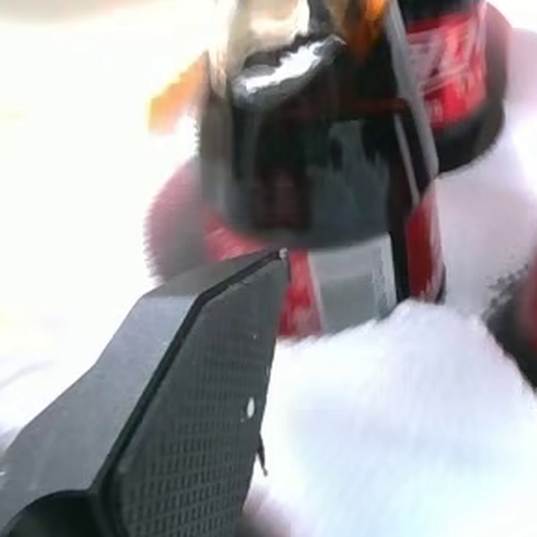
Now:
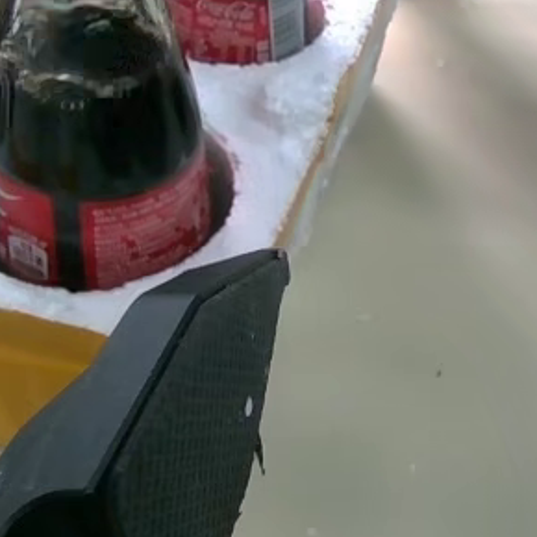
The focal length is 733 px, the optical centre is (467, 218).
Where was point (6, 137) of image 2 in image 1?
moved
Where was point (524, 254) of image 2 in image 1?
out of view
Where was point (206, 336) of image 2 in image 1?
on the gripper
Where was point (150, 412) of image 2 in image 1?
on the gripper
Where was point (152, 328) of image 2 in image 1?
on the gripper
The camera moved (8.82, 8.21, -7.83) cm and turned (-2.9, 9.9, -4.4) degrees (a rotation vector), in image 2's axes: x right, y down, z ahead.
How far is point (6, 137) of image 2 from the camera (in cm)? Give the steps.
In image 1: it moved, so can't triangulate
Depth by eye ≈ 14.5 cm
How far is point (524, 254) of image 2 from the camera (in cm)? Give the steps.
In image 1: out of view, so can't triangulate
Depth by eye ≈ 33.0 cm
